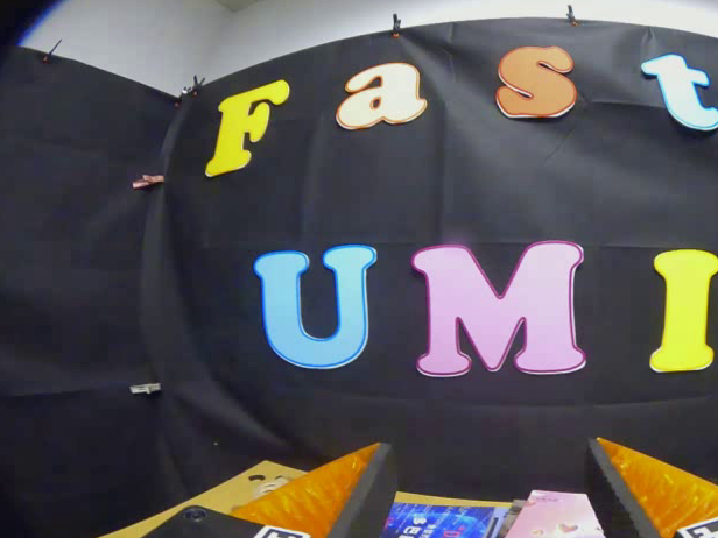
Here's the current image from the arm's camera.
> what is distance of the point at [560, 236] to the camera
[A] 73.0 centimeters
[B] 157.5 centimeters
A
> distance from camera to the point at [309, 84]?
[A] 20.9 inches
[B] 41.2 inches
B
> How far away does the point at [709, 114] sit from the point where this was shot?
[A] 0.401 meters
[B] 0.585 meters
B
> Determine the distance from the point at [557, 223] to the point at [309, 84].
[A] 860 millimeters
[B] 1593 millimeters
A
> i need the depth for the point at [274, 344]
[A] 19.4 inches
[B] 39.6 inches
B
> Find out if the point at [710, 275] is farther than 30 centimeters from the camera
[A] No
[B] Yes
B
